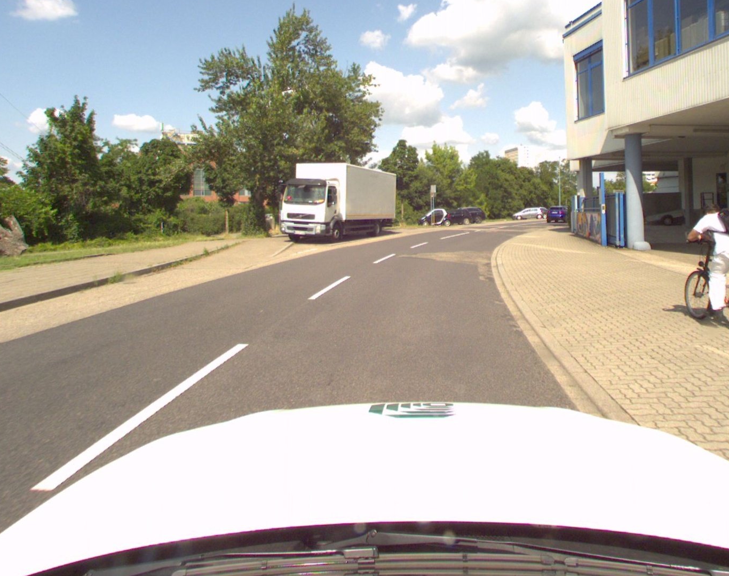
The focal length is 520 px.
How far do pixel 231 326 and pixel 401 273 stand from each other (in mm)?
5996

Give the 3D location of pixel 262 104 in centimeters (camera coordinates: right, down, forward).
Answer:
(-460, -824, 2305)

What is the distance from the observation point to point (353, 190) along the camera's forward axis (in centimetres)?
2398

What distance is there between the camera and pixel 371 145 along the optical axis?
29.0 metres

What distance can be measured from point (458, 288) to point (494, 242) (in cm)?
1432

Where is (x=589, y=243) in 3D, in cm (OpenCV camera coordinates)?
(922, -175, 2036)

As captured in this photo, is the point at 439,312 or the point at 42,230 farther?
the point at 42,230

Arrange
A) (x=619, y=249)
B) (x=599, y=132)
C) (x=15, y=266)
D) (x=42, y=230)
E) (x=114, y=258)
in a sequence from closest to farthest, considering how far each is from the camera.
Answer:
(x=15, y=266)
(x=114, y=258)
(x=619, y=249)
(x=599, y=132)
(x=42, y=230)

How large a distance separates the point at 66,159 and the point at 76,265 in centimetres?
2146

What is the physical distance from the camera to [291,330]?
22.5 ft

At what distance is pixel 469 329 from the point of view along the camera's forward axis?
6787mm

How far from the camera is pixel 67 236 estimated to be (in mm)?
33251

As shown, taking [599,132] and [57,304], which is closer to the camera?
[57,304]

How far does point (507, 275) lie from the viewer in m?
12.2

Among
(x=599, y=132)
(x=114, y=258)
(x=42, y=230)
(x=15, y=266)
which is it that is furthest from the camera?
(x=42, y=230)

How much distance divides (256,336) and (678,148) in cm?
2517

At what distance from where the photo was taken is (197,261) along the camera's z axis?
15.7 metres

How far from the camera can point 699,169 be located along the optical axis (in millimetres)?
28793

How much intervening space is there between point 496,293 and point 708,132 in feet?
44.0

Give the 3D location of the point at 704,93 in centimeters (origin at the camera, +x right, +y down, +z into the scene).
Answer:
(943, -526, 1303)

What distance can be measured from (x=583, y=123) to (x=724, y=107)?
10.8 m

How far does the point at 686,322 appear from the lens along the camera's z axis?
6.67m

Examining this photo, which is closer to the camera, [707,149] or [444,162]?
[707,149]
